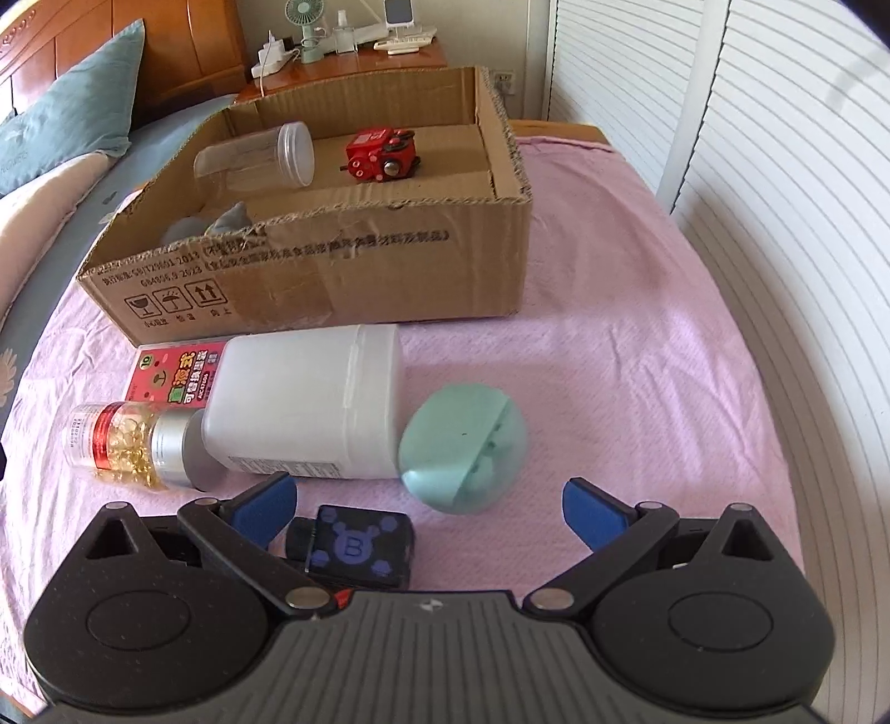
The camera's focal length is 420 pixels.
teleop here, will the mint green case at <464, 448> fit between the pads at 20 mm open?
no
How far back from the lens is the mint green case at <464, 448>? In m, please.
The mint green case at <464, 448> lies at roughly 0.161 m from the camera.
